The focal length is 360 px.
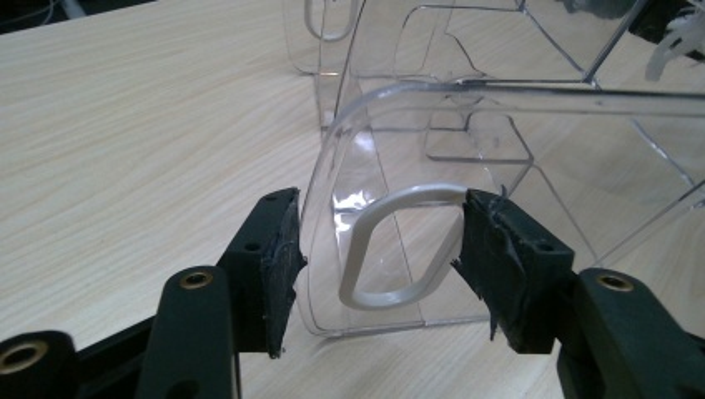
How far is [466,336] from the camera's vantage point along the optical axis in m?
0.189

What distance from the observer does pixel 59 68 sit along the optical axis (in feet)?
1.012

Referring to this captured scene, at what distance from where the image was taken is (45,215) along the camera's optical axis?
216mm

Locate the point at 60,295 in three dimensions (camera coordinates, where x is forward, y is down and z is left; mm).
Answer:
(187, 50, 152)

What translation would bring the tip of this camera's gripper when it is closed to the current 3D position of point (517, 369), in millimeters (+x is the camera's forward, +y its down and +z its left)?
(67, 78, -74)

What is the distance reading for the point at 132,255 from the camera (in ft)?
0.670

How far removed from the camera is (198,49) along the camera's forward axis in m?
0.346

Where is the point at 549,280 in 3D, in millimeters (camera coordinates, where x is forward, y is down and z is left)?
(70, 16, -38)

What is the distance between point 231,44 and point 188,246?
0.765 ft

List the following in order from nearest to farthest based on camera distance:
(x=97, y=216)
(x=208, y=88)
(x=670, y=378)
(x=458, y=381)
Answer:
(x=670, y=378)
(x=458, y=381)
(x=97, y=216)
(x=208, y=88)

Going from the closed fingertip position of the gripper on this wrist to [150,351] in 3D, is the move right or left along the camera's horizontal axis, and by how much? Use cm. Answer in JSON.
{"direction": "left", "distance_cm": 4.0}

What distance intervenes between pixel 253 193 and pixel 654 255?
0.866 feet

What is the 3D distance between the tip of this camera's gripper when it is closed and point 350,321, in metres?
0.089

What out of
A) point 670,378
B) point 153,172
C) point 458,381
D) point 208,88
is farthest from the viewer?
point 208,88

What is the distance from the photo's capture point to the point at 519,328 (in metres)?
0.072

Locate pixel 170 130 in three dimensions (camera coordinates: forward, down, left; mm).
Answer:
(271, -52, 137)

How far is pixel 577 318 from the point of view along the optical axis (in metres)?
0.065

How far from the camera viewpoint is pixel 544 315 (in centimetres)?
7.2

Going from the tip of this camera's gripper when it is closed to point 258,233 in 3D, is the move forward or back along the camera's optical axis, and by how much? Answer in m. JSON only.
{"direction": "back", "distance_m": 0.033}

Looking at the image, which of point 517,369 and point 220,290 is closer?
point 220,290

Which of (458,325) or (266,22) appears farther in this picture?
(266,22)

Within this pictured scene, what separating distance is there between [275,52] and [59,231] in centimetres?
23.7

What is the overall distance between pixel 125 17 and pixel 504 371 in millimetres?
460

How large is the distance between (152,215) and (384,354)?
0.528ft

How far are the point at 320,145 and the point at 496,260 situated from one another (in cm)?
20.8

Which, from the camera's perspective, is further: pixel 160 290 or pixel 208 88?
pixel 208 88

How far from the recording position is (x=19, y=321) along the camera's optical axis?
0.581 ft
